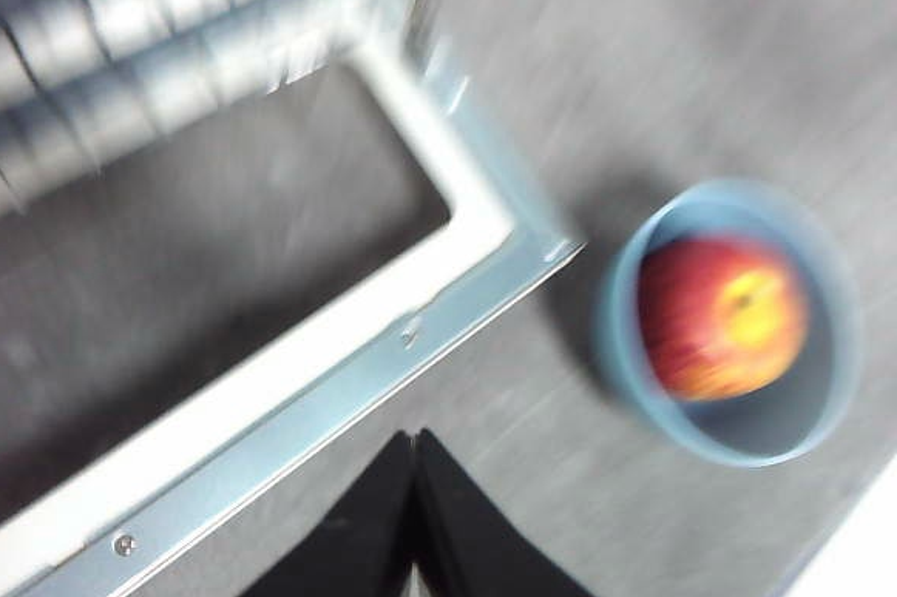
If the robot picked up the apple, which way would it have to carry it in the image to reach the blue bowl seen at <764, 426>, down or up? Down.
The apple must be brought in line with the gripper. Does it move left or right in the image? Left.
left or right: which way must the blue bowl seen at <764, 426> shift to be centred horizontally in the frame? Left.
